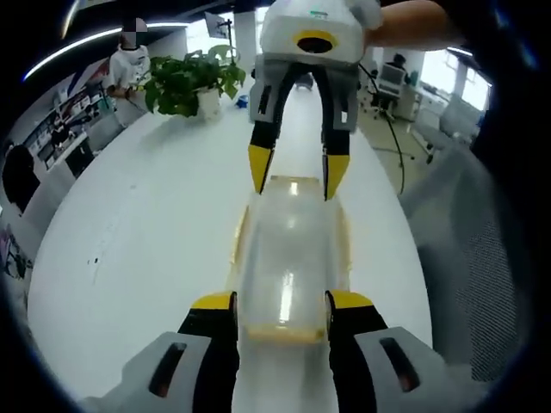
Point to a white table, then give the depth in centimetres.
column 146, row 249, 23.7 centimetres
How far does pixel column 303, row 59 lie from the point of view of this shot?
11.1 centimetres.
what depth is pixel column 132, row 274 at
20.5 centimetres.
